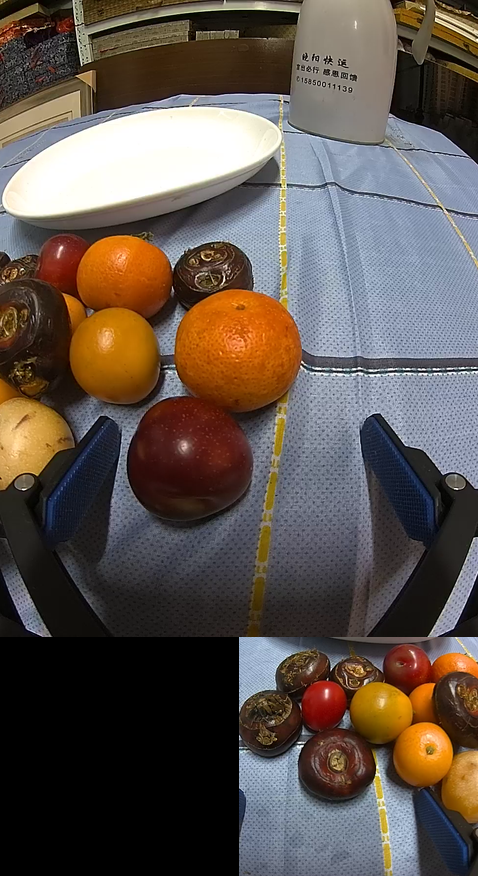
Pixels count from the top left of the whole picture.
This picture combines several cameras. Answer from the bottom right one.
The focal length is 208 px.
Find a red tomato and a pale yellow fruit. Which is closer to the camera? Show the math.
Red tomato: at (324, 705), depth ≈ 12.0 cm
Pale yellow fruit: at (472, 786), depth ≈ 8.6 cm
Comparison: 8.6 < 12.0
Answer: pale yellow fruit
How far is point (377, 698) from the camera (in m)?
0.108
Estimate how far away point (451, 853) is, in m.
0.062
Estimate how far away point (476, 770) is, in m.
0.088
